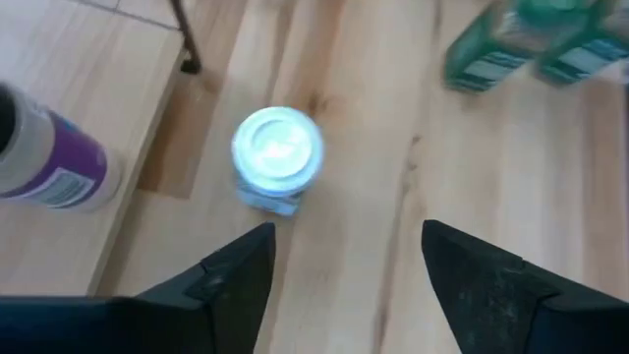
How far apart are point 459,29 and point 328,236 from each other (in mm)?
251

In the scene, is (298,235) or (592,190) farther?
(592,190)

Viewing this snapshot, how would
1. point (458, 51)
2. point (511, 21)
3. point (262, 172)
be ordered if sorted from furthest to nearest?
point (458, 51), point (511, 21), point (262, 172)

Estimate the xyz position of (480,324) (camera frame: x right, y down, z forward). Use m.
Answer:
(0.038, 0.034, 0.074)

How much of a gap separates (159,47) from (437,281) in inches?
9.22

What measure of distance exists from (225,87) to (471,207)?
24.3 centimetres

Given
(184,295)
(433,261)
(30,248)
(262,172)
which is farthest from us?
(30,248)

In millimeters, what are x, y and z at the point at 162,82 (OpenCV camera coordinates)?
(-108, -68, 221)

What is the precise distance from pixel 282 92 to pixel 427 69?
0.472ft

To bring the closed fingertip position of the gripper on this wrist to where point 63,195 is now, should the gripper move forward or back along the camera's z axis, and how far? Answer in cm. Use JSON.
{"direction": "forward", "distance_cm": 5.0}

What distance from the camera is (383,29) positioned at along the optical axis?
31.1 cm

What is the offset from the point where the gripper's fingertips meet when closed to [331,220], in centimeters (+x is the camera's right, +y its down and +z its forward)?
(0.2, 1.5, 15.6)

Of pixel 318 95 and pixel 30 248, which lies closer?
pixel 30 248

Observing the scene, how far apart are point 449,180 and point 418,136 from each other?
49mm

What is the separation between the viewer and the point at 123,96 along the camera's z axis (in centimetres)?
21.5

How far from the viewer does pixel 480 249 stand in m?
0.08

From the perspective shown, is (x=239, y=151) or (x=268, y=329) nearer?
(x=239, y=151)

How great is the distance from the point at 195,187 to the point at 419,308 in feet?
0.68

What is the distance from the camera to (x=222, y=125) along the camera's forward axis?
26.7 centimetres

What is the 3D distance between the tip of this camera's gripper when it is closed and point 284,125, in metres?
0.07

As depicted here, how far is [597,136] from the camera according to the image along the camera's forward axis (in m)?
0.33

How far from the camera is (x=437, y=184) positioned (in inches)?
11.30

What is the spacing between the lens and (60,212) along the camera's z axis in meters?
0.20

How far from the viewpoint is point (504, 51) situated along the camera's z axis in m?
0.24

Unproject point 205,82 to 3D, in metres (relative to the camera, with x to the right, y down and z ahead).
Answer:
(-0.095, -0.084, 0.273)

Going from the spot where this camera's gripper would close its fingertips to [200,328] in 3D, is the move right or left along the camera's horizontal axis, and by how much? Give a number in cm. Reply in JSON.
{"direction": "left", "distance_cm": 3.0}

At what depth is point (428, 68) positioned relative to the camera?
1.016ft
